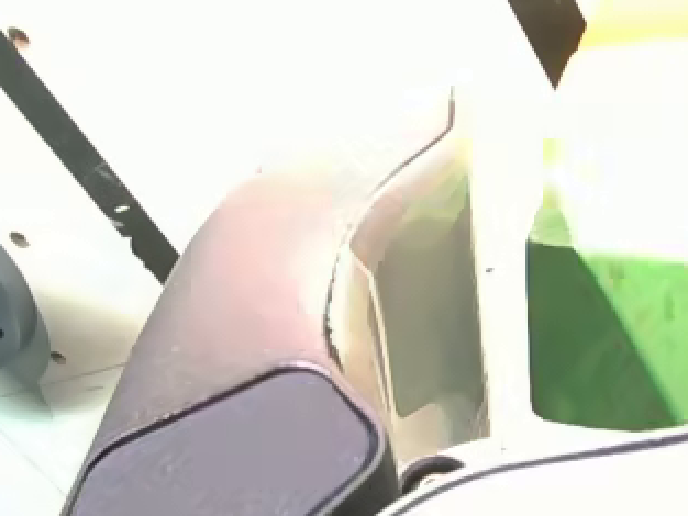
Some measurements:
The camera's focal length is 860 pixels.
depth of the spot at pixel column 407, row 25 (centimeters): 25
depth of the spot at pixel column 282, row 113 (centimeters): 29
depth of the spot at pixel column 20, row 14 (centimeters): 31
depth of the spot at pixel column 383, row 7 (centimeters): 25
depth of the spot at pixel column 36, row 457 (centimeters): 49
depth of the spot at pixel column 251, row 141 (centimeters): 30
